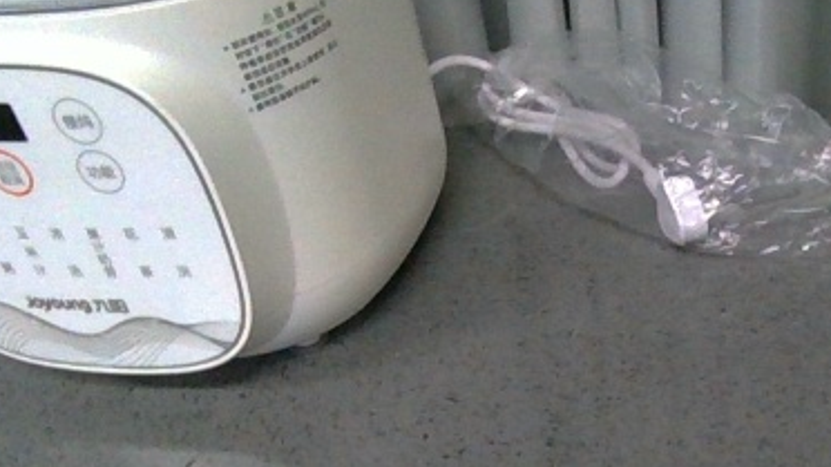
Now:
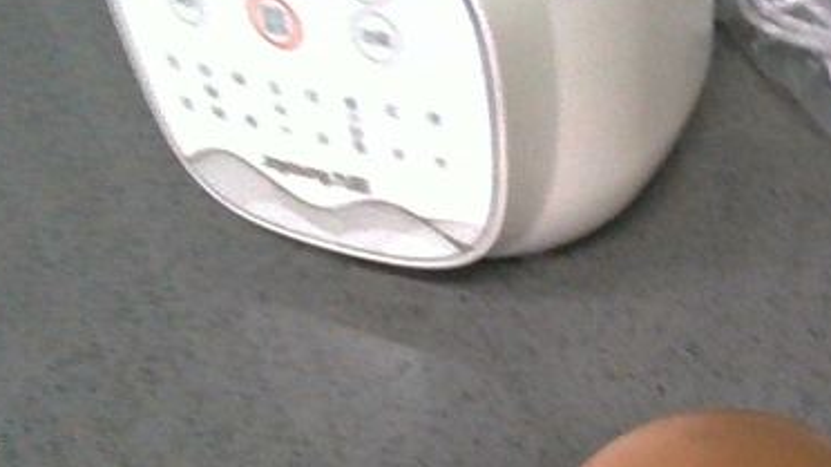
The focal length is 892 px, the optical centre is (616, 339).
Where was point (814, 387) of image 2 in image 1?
[561, 408]
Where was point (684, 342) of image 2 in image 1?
[446, 394]
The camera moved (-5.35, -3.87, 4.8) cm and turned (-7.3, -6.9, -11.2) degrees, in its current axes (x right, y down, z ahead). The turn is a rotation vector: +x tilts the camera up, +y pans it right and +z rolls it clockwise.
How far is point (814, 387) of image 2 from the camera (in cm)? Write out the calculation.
Match in image 1: (561, 408)
Lens distortion: small
With the camera's turn undone = (561, 408) rotated by (7.3, 6.9, 11.2) degrees = (667, 293)
Disparity in x = 667 - 814 = -147 px
Pixels from centre = 667 - 616 = 51 px
Depth = (focal length × move right - pixels from centre × move ahead) / disparity = (892 × (-5.35) - 51 × 4.8) / (-147) = (-4772.2 - 244.8) / (-147) = -5017 / (-147) = 34.1 cm
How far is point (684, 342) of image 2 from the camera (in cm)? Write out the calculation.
Match in image 1: (446, 394)
Lens distortion: small
With the camera's turn undone = (446, 394) rotated by (7.3, 6.9, 11.2) degrees = (558, 258)
Disparity in x = 558 - 684 = -126 px
Pixels from centre = 558 - 616 = -58 px
Depth = (focal length × move right - pixels from centre × move ahead) / disparity = (892 × (-5.35) - (-58) × 4.8) / (-126) = (-4772.2 - (-278.4)) / (-126) = -4493.8 / (-126) = 35.7 cm
